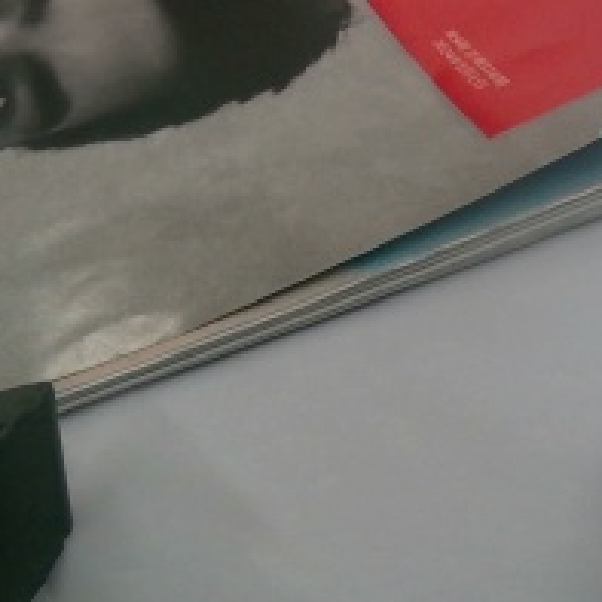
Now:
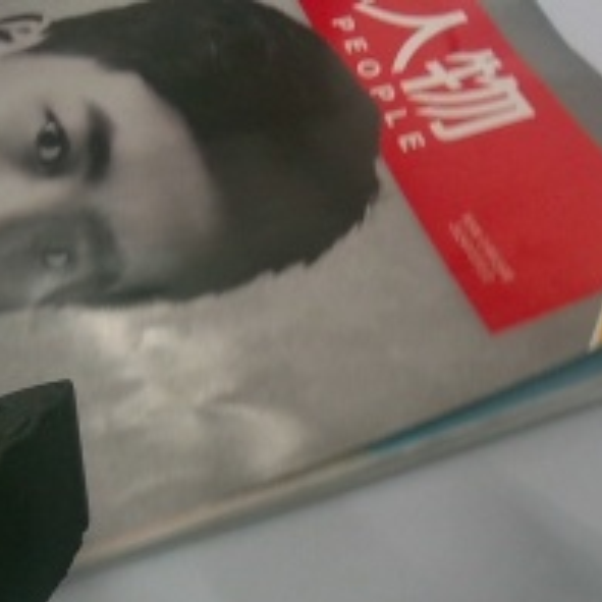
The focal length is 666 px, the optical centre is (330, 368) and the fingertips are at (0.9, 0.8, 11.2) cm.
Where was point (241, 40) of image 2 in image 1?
out of view
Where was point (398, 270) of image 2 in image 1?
[379, 88]
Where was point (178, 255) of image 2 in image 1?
[131, 91]
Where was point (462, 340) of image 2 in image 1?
[456, 146]
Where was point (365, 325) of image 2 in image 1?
[345, 143]
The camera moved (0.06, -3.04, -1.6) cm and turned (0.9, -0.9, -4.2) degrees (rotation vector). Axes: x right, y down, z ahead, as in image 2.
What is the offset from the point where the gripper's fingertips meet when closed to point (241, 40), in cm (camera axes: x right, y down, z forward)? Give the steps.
In image 1: out of view, so can't triangulate
Depth ≈ 18.3 cm
Right of the camera = (x − centre x) × depth / focal length = (241 − 330) × 18.3 / 666 = -2.4 cm
Down from the camera = (y − centre y) × depth / focal length = (40 − 368) × 18.3 / 666 = -9.0 cm
Offset = (right, down, depth) − fingertips = (-2.4, -9.0, 18.3) − (0.9, 0.8, 11.2) = (-3.3, -9.8, 7.1) cm
If I closed now, would that point be between the fingertips? no
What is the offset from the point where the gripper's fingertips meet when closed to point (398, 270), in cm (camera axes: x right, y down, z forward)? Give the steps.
In image 1: (379, 88)
Lens distortion: small
Without the rotation = (379, 88) rotated by (-0.9, 0.9, 4.2) degrees = (409, 104)
Disparity in y = 104 − 270 = -166 px
Pixels from centre = 104 − 368 = -264 px
Depth = (focal length × move down − pixels from centre × move ahead) / disparity = (666 × (-3.04) − (-264) × (-1.6)) / (-166) = (-2024.64 − 422.4) / (-166) = -2447.04 / (-166) = 14.7 cm
Right of the camera = (x − centre x) × depth / focal length = (398 − 330) × 14.7 / 666 = 1.5 cm
Down from the camera = (y − centre y) × depth / focal length = (270 − 368) × 14.7 / 666 = -2.2 cm
Offset = (right, down, depth) − fingertips = (1.5, -2.2, 14.7) − (0.9, 0.8, 11.2) = (0.6, -3.0, 3.5) cm
If I closed now, would that point be between the fingertips? no
